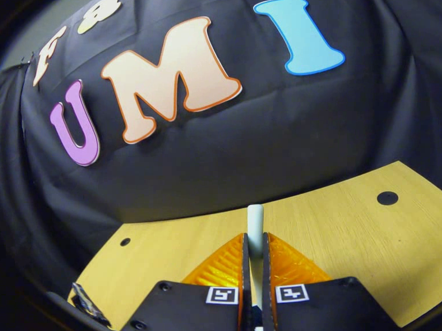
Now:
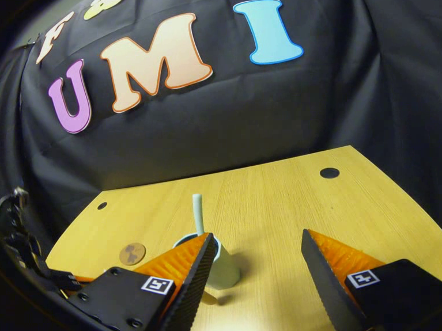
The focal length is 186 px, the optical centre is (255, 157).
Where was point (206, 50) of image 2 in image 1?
[229, 61]
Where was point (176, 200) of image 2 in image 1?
[212, 237]
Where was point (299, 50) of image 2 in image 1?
[341, 56]
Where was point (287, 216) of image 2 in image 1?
[351, 256]
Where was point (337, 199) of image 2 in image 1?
[403, 230]
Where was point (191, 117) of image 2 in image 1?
[222, 144]
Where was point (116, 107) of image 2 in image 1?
[128, 137]
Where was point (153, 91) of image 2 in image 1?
[170, 116]
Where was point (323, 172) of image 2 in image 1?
[380, 198]
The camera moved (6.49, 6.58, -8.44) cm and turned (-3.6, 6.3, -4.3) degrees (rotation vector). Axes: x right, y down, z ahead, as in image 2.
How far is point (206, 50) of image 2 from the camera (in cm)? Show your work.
Same point in image 1: (229, 61)
Lens distortion: too large to triangulate
Depth by eye ≈ 46.1 cm
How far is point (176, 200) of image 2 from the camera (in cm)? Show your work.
Same point in image 1: (212, 237)
Lens distortion: too large to triangulate
Depth by eye ≈ 52.0 cm
